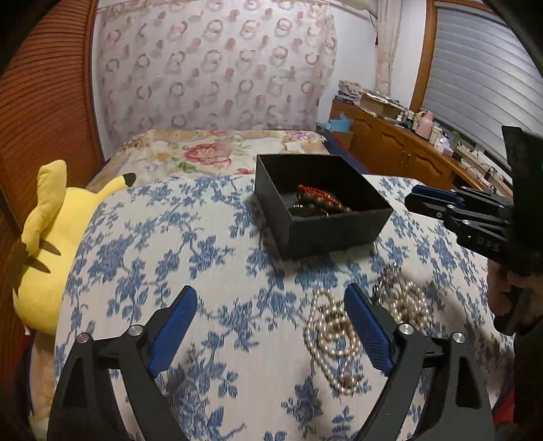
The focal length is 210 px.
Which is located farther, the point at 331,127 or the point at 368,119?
the point at 331,127

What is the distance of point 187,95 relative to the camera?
1.51 meters

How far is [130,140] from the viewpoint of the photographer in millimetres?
968

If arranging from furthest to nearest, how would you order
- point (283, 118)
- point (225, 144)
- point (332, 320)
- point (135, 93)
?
point (283, 118) > point (135, 93) > point (225, 144) > point (332, 320)

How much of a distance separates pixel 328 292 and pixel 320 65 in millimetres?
2249

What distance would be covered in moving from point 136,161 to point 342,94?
2072 millimetres

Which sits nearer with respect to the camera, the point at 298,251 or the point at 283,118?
the point at 298,251

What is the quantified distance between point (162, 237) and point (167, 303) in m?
0.08

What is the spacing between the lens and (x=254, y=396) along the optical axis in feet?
0.38

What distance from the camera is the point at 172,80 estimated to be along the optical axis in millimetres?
1358

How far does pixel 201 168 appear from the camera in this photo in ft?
2.89

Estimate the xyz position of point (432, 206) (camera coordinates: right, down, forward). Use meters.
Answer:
(0.145, -0.022, 0.145)

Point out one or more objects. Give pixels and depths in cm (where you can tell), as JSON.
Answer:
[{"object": "yellow plush toy", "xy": [51, 237]}, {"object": "black open box", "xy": [339, 234], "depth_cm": 20.4}]

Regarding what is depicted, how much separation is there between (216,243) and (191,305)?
12.0cm

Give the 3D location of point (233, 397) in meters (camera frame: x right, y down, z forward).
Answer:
(-0.027, 0.121, 0.114)

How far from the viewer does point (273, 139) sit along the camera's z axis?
1220 millimetres

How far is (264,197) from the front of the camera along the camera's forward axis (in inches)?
9.61

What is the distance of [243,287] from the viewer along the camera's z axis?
7.28 inches
